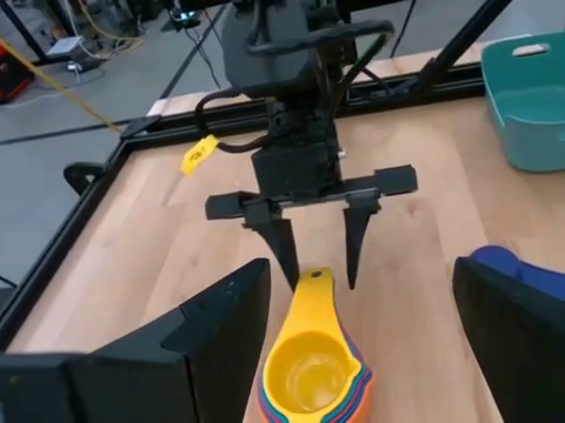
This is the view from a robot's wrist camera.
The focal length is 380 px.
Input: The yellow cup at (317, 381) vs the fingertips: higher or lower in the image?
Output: lower
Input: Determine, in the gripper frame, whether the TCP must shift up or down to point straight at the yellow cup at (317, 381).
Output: down
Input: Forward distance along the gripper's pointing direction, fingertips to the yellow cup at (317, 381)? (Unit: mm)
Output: 132 millimetres
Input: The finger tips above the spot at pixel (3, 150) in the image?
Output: no
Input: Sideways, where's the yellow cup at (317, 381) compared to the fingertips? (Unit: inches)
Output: 0.8 inches left
